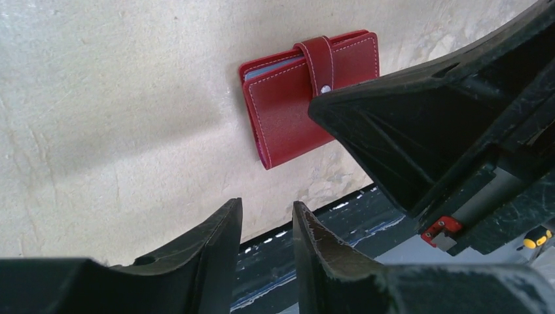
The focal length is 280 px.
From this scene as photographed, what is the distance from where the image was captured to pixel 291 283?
0.987 ft

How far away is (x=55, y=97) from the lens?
14.7cm

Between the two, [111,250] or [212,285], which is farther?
[111,250]

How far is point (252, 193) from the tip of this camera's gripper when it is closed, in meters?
0.088

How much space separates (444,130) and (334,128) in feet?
0.179

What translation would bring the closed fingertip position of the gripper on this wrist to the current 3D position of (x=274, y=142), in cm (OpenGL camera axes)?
(0.3, 3.6, -5.2)

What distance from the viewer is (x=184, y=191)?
0.206 meters

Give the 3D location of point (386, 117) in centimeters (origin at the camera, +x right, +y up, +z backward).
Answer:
(4.8, 1.9, -12.9)

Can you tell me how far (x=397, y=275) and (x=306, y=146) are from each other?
0.603 feet

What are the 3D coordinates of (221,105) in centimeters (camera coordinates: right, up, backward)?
(-4.1, 3.6, -18.9)

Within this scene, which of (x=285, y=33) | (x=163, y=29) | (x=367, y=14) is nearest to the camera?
(x=163, y=29)

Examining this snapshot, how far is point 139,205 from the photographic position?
7.65 inches

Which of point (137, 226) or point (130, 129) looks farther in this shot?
point (137, 226)

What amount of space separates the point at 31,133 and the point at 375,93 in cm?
17.9

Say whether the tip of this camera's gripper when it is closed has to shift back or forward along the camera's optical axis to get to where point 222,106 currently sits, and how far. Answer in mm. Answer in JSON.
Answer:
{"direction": "forward", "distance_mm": 42}

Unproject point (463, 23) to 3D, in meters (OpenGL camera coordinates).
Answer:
(0.167, 0.126, -0.256)

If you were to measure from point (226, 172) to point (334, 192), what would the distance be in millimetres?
117

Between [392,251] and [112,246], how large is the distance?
1.058ft

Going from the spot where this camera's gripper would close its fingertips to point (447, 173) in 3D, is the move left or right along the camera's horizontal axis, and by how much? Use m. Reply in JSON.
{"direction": "right", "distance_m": 0.073}

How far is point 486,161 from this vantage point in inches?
3.56

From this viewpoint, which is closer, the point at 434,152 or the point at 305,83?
the point at 434,152

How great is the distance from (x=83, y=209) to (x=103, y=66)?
9.3 centimetres

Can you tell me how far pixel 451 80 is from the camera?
0.097 m

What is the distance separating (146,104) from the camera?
6.63 inches

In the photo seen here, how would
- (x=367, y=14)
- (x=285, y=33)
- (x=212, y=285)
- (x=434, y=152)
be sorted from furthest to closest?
(x=367, y=14) → (x=285, y=33) → (x=434, y=152) → (x=212, y=285)

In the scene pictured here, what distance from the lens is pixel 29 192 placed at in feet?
0.527

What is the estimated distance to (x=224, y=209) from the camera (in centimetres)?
12.5
